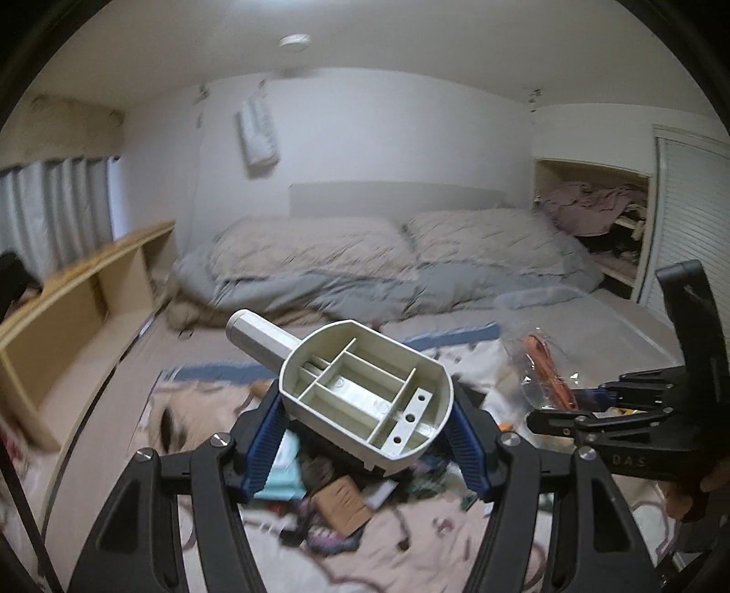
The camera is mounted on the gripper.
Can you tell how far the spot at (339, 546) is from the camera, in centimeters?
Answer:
26.5cm
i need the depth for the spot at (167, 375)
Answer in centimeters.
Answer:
55.6cm
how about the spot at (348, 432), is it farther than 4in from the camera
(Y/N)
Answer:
N
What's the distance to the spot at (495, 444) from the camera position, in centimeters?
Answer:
7.0cm
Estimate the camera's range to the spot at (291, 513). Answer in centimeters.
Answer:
32.1cm
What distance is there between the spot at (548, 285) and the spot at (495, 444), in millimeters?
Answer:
1133mm
